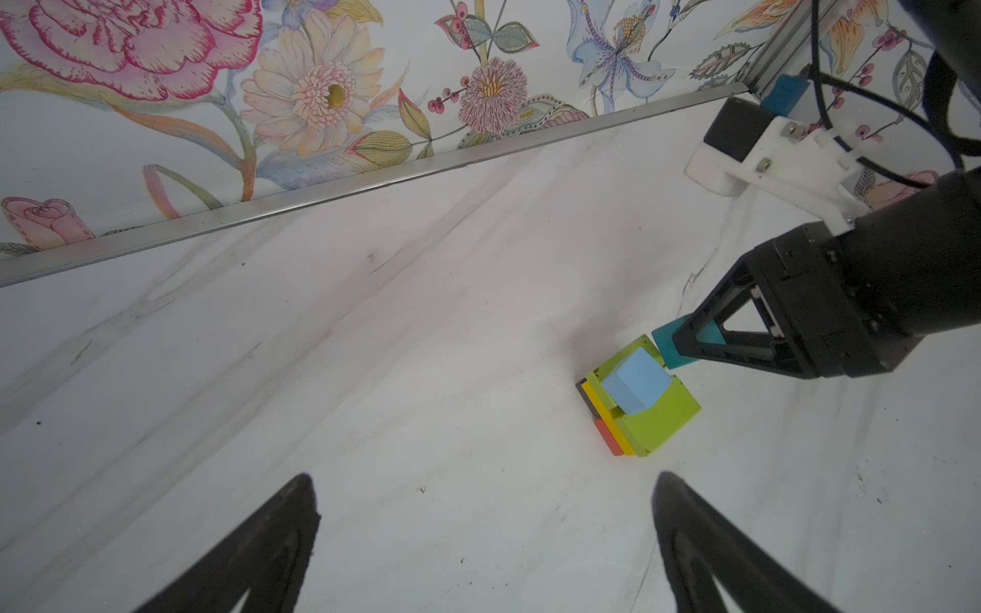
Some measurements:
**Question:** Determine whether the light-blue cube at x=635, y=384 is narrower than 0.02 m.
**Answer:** No

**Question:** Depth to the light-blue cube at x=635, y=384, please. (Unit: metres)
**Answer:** Approx. 0.235 m

